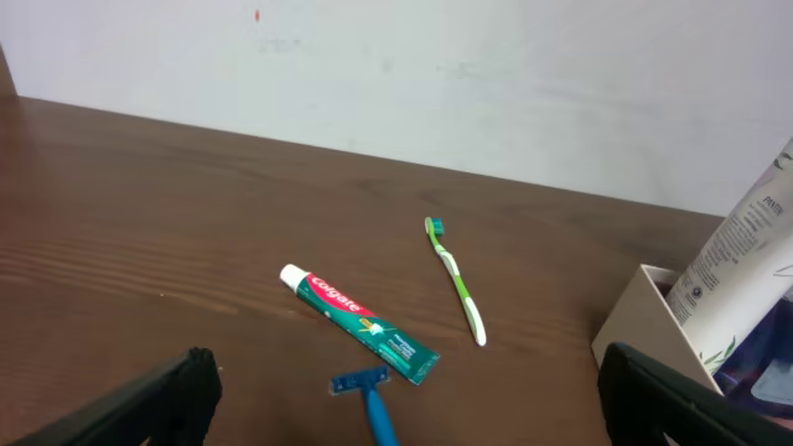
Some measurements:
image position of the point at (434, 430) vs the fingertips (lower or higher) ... lower
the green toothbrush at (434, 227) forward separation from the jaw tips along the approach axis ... 33 cm
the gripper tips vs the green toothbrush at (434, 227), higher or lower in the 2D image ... lower
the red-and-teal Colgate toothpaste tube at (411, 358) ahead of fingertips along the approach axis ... 15 cm
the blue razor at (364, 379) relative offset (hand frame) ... left 2 cm; down 15 cm; forward 13 cm
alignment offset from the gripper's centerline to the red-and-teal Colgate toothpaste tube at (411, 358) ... right 1 cm; down 14 cm
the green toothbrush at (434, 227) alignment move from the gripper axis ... right 4 cm; down 13 cm
